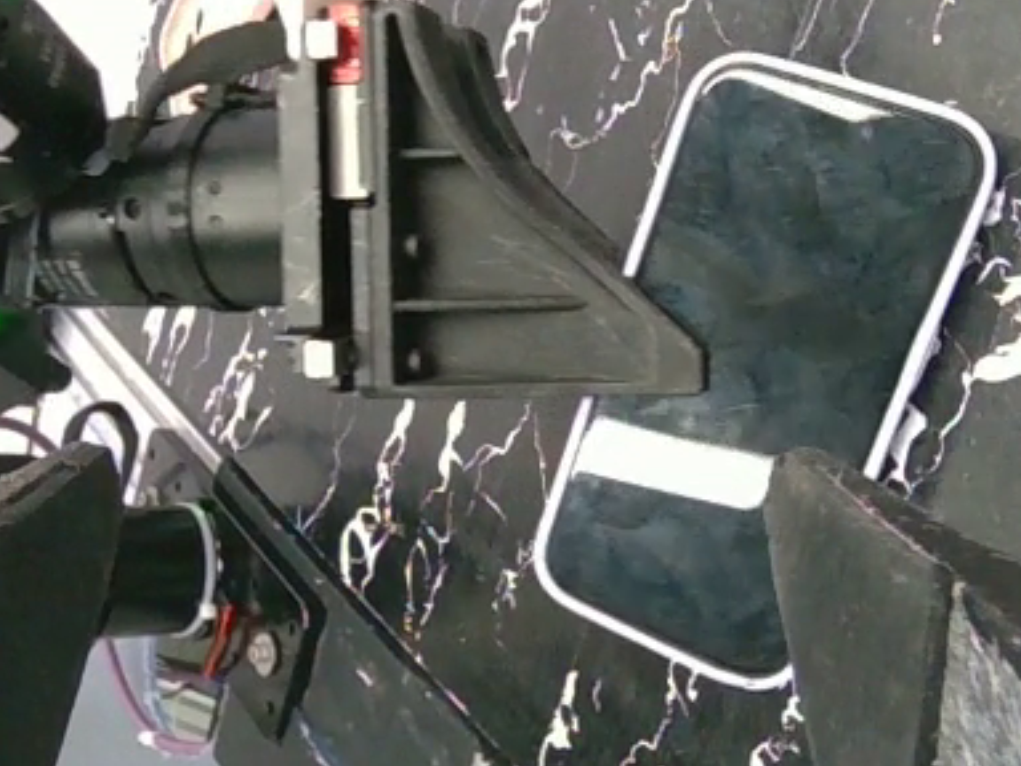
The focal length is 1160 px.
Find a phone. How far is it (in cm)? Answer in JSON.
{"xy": [830, 176], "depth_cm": 28.9}
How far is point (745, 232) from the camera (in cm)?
31.5
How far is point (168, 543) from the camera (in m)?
0.54
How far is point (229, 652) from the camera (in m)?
0.54
